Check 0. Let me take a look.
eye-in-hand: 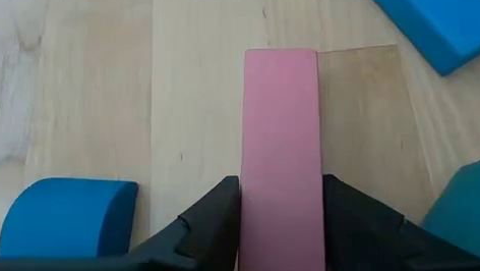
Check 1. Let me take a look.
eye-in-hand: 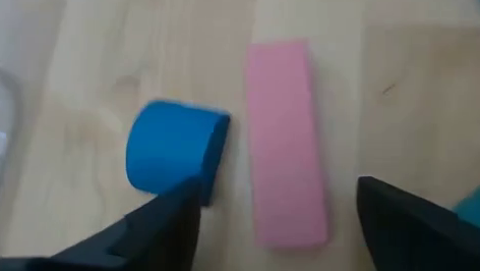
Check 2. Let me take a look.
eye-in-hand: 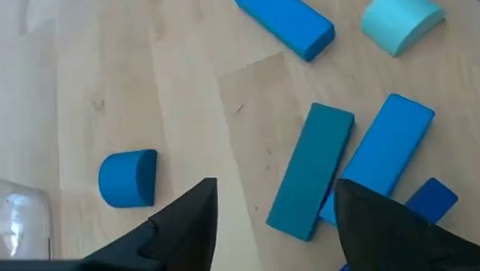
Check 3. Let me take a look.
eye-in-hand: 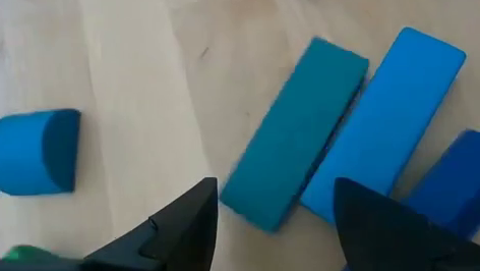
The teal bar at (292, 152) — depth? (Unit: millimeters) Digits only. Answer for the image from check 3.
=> 115
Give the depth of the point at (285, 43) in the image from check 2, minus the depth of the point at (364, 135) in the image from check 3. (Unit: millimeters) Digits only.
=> 99
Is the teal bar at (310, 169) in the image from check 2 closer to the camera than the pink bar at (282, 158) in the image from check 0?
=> No
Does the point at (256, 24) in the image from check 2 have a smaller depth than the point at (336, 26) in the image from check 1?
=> No
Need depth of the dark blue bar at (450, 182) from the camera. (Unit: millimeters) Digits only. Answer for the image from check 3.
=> 99
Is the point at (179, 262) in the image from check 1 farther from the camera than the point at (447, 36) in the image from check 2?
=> No
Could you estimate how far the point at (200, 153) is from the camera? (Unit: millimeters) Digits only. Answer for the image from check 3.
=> 136
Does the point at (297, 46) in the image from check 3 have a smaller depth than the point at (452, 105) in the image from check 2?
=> Yes
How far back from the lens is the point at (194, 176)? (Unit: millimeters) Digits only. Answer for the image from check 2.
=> 213
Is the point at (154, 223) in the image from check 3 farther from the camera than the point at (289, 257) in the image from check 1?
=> No
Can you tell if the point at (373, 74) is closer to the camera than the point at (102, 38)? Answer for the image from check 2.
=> Yes
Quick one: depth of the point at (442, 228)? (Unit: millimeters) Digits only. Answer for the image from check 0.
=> 83
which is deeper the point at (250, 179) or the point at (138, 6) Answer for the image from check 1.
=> point at (138, 6)
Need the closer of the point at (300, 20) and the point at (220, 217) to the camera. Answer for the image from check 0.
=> point at (220, 217)
